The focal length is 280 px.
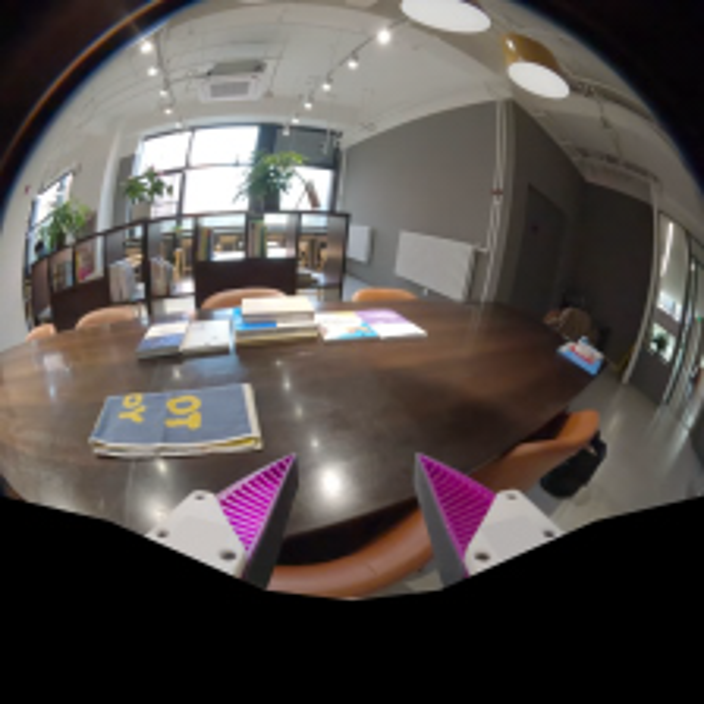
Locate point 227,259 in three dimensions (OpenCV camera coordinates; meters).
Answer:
(-0.834, -0.613, 1.635)

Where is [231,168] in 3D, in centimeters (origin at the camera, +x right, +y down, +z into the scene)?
(-254.1, -382.1, 435.9)

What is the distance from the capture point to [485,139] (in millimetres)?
2058

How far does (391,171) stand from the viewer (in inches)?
147.51

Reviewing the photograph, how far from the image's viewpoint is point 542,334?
1209mm

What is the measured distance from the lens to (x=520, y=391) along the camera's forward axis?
2.261 ft

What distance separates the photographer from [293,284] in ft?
6.17

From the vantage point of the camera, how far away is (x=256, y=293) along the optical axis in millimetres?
1169

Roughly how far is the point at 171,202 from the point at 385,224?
14.670 feet

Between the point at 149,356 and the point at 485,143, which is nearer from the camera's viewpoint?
the point at 149,356

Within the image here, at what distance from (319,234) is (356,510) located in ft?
17.64

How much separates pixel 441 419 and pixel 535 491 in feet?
3.98

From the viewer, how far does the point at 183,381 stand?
1.859ft

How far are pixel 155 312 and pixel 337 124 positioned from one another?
5.37m

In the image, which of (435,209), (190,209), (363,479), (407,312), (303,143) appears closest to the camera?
(363,479)

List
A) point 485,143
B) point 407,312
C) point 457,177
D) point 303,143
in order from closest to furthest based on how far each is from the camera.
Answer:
point 407,312 → point 485,143 → point 457,177 → point 303,143

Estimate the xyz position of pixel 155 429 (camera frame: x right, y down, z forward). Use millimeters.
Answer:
(-366, 145, 397)

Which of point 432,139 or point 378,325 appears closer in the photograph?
point 378,325

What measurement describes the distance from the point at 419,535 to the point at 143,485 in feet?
1.42

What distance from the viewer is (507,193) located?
2.08 m

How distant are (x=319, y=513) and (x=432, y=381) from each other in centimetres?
46.1

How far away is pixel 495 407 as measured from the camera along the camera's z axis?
0.61 metres

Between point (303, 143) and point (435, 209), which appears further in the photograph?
point (303, 143)
